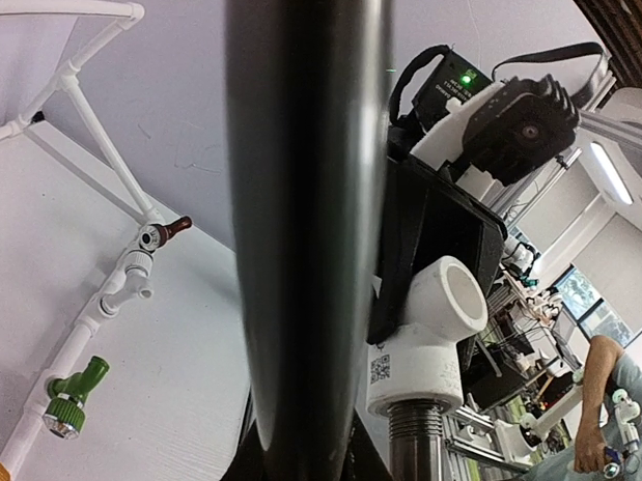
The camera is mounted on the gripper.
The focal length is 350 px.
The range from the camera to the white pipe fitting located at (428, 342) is 12.0 cm.
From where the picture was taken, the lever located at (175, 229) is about 52.2 cm away.
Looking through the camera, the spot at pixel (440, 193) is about 16.9 cm away.
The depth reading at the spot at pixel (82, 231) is 53.4 cm.
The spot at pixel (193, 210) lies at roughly 78.8 cm from the camera.
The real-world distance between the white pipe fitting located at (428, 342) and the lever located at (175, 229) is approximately 48.5 cm.
